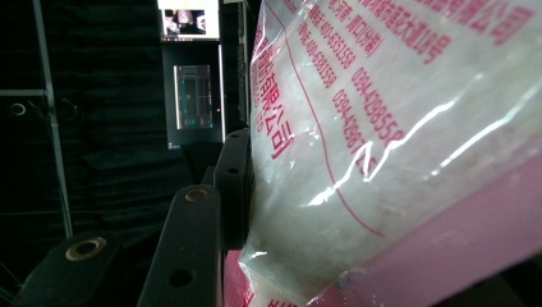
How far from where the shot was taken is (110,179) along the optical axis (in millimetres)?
1873

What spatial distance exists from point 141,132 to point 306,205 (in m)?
1.97

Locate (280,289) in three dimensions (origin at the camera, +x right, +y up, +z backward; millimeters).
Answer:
(3, -40, -82)

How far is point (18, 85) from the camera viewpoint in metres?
1.76

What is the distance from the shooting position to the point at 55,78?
5.780 ft

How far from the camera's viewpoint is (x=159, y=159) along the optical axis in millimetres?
1862

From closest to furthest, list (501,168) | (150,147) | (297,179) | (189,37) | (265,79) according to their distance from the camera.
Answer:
(501,168)
(297,179)
(265,79)
(189,37)
(150,147)

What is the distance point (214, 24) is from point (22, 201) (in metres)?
1.75

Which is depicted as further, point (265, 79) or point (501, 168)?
point (265, 79)

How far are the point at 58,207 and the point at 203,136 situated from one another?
119.8 centimetres

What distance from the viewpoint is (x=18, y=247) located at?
6.312ft

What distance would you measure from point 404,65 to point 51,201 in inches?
94.68

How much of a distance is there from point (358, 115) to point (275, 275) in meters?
0.05

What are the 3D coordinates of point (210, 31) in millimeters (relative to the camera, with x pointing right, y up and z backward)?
(-342, 689, -1557)

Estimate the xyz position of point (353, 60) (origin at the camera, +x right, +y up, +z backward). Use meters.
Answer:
(0.023, 0.026, -0.076)

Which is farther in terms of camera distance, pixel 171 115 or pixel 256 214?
pixel 171 115

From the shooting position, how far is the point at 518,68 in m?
0.05

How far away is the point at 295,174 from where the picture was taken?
0.08 m

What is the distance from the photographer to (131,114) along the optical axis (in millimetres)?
1810

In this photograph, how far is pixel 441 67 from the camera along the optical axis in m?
0.06

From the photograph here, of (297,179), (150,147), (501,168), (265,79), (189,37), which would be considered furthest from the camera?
(150,147)

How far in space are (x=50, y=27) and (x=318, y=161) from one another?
2293 mm

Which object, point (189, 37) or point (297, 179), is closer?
point (297, 179)
